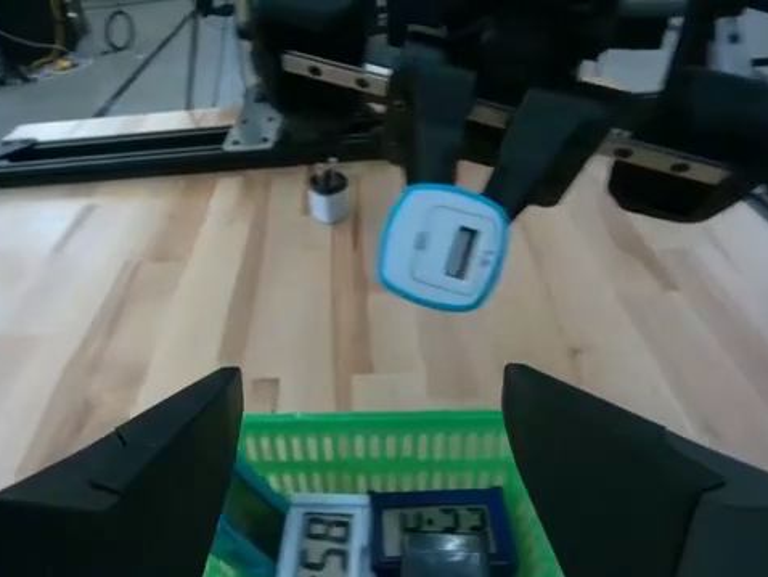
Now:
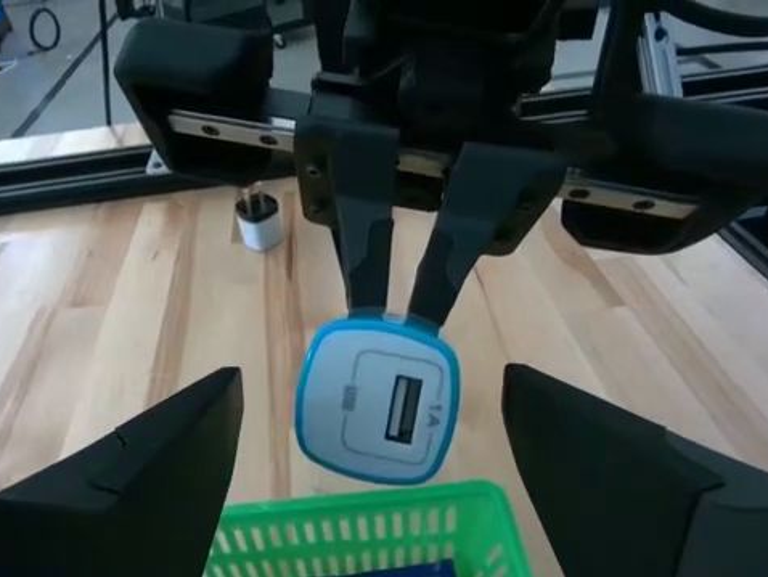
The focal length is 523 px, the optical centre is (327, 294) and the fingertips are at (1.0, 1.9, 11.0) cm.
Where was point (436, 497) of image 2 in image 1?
[479, 420]
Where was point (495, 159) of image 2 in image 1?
[552, 102]
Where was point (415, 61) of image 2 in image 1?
[495, 19]
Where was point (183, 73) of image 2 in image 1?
[306, 12]
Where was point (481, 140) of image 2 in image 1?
[542, 87]
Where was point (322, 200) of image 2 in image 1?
[401, 136]
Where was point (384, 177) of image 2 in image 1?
[459, 110]
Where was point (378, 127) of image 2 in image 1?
[458, 70]
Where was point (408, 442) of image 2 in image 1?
[463, 279]
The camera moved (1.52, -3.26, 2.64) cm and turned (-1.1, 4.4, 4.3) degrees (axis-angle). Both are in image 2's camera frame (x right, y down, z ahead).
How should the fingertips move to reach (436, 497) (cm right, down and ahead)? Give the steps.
In image 1: (479, 420)
Lens distortion: small
With the camera's turn undone = (479, 420) rotated by (1.1, -4.4, -4.3) degrees = (444, 397)
Parallax in y = 397 - 497 = -100 px
Pixels from centre = 397 - 294 = 103 px
Depth = (focal length * move down - pixels from centre * move ahead) / parallax = (523 * (-3.26) - 103 * 2.64) / (-100) = (-1704.98 - 271.92) / (-100) = -1976.9 / (-100) = 19.8 cm
Right of the camera = (x - centre x) * depth / focal length = (436 - 327) * 19.8 / 523 = 4.1 cm
Down from the camera = (y - centre y) * depth / focal length = (497 - 294) * 19.8 / 523 = 7.7 cm
Offset = (right, down, depth) - fingertips = (4.1, 7.7, 19.8) - (1.0, 1.9, 11.0) = (3.1, 5.8, 8.8) cm
Is that point where the fingertips would close? no
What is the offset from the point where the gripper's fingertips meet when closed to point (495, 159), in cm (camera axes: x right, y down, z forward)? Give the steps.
In image 1: (552, 102)
Lens distortion: small
With the camera's turn undone = (552, 102) rotated by (1.1, -4.4, -4.3) degrees = (492, 82)
Parallax in y = 82 - 159 = -77 px
Pixels from centre = 82 - 294 = -212 px
Depth = (focal length * move down - pixels from centre * move ahead) / parallax = (523 * (-3.26) - (-212) * 2.64) / (-77) = (-1704.98 - (-559.68)) / (-77) = -1145.3 / (-77) = 14.9 cm
Right of the camera = (x - centre x) * depth / focal length = (495 - 327) * 14.9 / 523 = 4.8 cm
Down from the camera = (y - centre y) * depth / focal length = (159 - 294) * 14.9 / 523 = -3.8 cm
Offset = (right, down, depth) - fingertips = (4.8, -3.8, 14.9) - (1.0, 1.9, 11.0) = (3.8, -5.7, 3.9) cm
Is that point where the fingertips would close? no
